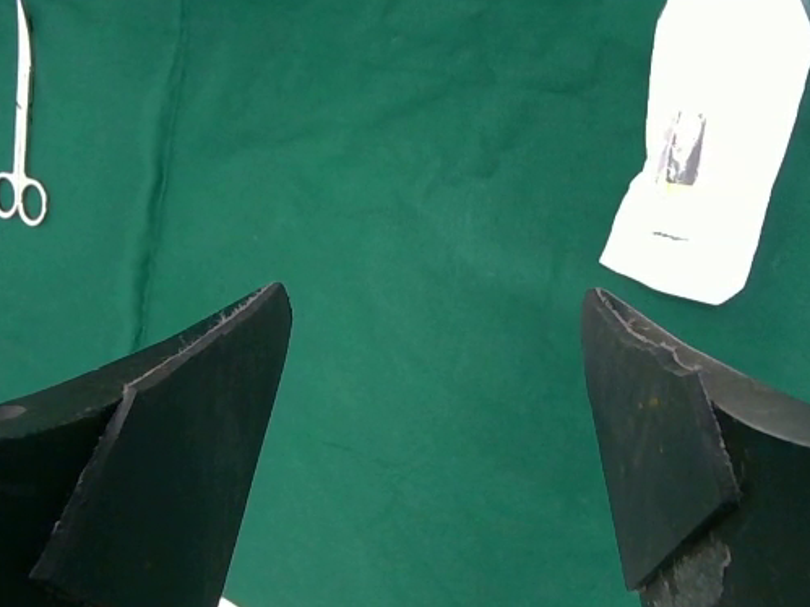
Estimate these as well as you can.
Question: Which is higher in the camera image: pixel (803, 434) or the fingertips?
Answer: the fingertips

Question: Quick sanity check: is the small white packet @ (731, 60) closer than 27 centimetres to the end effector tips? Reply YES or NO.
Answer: YES

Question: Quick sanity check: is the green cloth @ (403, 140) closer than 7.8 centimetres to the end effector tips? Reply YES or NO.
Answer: NO

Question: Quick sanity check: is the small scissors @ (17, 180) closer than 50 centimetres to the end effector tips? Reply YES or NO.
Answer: YES

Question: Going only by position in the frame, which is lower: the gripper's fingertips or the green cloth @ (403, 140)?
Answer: the gripper's fingertips

